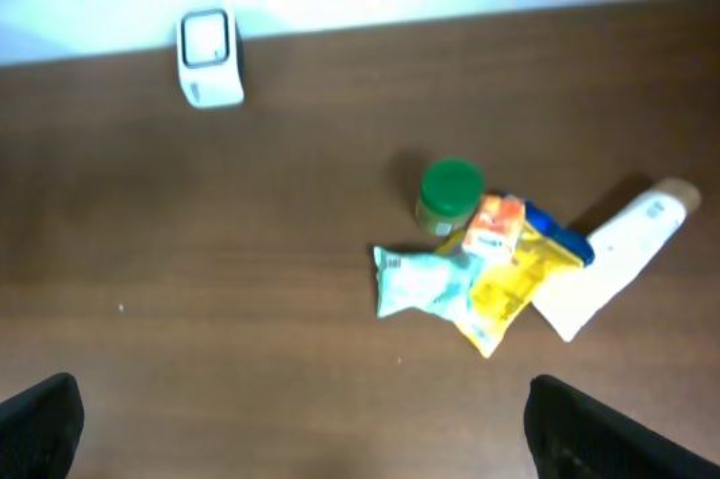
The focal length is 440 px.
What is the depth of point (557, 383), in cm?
8.6
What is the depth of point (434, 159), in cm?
59.6
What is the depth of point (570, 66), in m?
0.615
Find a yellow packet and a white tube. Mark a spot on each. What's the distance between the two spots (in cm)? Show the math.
Yellow packet: at (499, 293), depth: about 48.5 cm
White tube: at (631, 235), depth: about 47.7 cm
Gap across the image: about 15.7 cm
Depth gap = 48.5 - 47.7 = 0.8 cm
Distance = sqrt(gap across the image^2 + depth gap^2) = sqrt(15.7^2 + 0.8^2) = 15.7 cm
